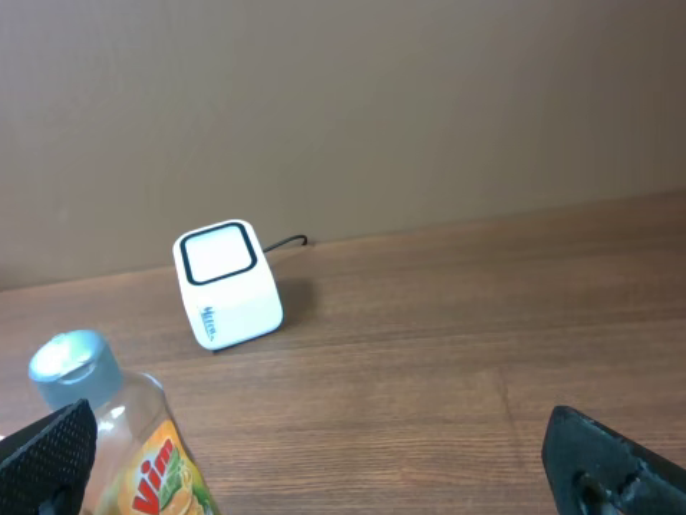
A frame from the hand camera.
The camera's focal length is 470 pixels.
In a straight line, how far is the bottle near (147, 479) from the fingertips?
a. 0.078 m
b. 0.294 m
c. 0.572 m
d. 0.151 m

d. 0.151 m

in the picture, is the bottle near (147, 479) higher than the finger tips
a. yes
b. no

b. no

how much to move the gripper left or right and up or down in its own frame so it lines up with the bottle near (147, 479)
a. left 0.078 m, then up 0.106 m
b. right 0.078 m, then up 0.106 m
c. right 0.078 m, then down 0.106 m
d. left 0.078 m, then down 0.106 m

d. left 0.078 m, then down 0.106 m

